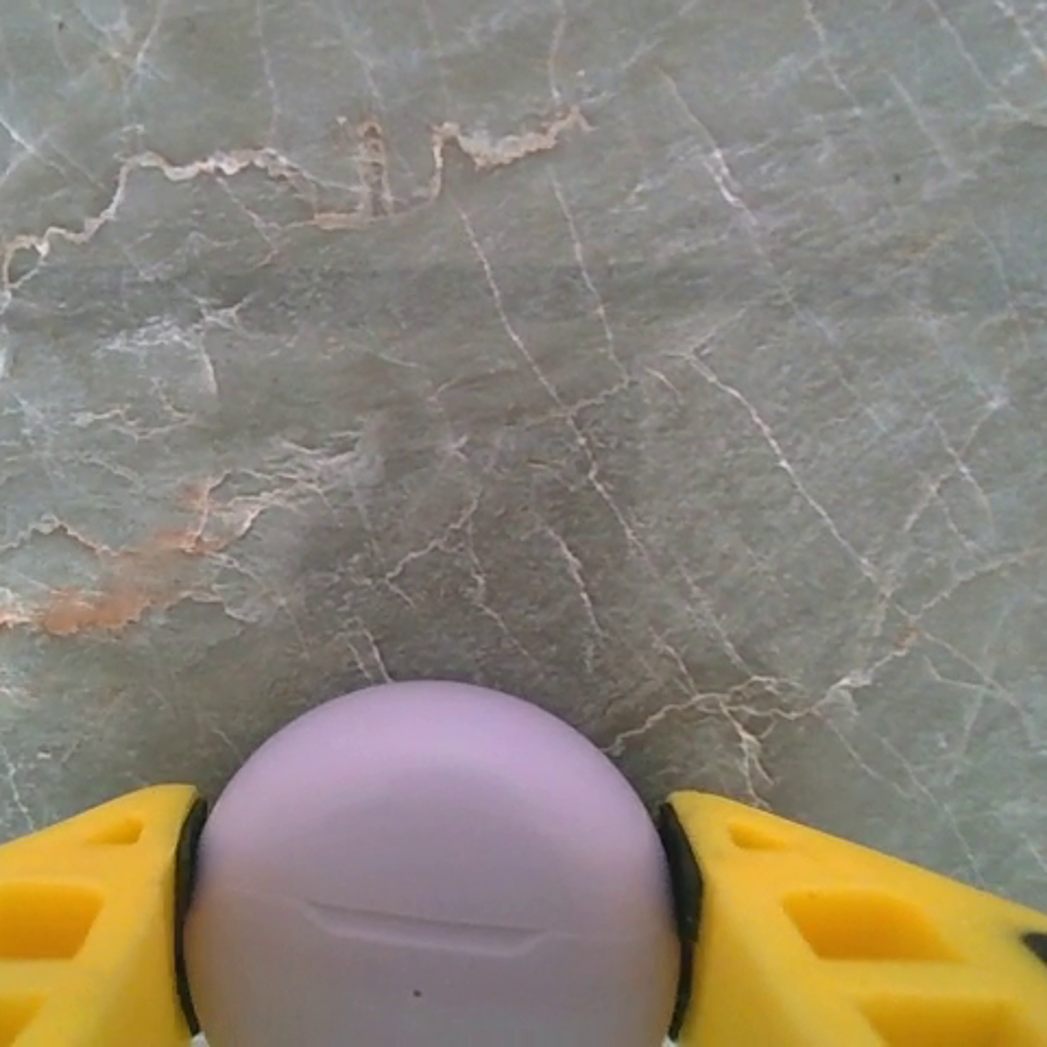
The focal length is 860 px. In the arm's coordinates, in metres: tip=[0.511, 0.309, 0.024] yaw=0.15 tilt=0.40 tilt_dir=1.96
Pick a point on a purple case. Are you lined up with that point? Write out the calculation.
Purple case: pixel (430, 941)
Spot straight below the gripper: (446, 837)
Offset right in the picture ≈ 0.001 m
Offset up in the picture ≈ -0.003 m
Picture right, in the arm's axes = (cos(yaw), sin(yaw)) = (cos(0.15), sin(0.15)) = (0.989, 0.149)
Picture up, in the arm's axes = (-sin(yaw), cos(yaw)) = (-0.149, 0.989)
Move = offset right × picture right + offset up × picture up = 0.001 × (0.989, 0.149) + (-0.003) × (-0.149, 0.989) = (0.001, -0.003) m
New position = tip + move = (0.511, 0.309) + (0.001, -0.003) = (0.512, 0.306) m
Distance to move = √(0.001² + (-0.003)²) = 0.003 m
Lined up (within 0.02 m)? 0.003 < 0.02, so yes
